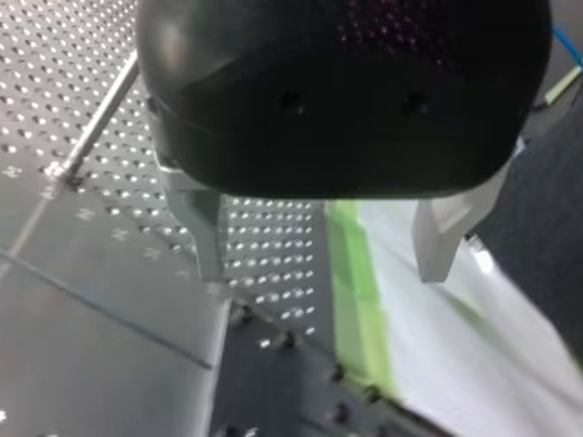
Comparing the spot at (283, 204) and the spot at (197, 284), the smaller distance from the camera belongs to the spot at (197, 284).
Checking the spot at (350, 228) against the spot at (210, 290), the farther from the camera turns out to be the spot at (350, 228).
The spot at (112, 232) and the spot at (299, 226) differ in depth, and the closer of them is the spot at (112, 232).
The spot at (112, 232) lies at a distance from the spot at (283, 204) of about 7.5in.
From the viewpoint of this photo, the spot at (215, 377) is 10.2in away.
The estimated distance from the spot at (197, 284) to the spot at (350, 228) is 9.3in.
